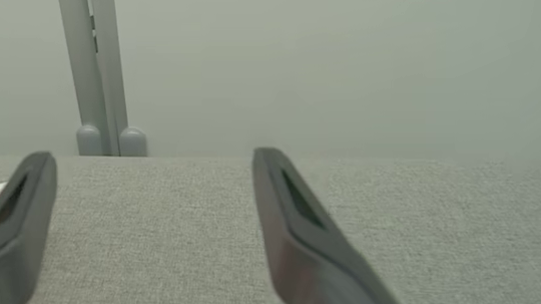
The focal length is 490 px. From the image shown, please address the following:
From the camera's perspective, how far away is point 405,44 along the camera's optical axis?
65.3 cm

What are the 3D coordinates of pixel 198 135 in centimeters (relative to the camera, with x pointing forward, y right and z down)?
(70.9, -10.2, -2.4)

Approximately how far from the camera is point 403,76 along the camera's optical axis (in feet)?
2.211

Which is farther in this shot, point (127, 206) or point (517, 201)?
point (517, 201)

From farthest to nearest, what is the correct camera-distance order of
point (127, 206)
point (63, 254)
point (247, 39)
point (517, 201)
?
point (247, 39)
point (517, 201)
point (127, 206)
point (63, 254)

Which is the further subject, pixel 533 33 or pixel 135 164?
pixel 533 33

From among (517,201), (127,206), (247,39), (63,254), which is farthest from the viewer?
(247,39)

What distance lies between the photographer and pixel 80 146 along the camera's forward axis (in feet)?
2.324

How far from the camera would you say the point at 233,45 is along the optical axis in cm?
64.2

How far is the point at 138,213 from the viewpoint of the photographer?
333 mm

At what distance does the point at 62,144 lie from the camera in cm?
71.4

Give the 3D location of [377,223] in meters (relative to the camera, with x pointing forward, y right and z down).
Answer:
(0.344, 0.065, 0.045)

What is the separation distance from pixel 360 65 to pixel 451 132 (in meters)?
0.153

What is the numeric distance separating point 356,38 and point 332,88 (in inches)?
2.76

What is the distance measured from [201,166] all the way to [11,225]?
0.317 metres

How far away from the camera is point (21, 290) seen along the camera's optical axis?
0.257 ft

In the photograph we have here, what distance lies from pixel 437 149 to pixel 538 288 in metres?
0.439

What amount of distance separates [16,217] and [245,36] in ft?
1.898

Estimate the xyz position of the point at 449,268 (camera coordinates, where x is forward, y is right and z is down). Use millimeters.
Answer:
(312, 96, 64)

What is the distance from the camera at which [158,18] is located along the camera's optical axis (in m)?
0.618

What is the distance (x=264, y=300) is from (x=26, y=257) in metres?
0.207

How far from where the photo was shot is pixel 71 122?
702mm

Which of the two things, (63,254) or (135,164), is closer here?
(63,254)
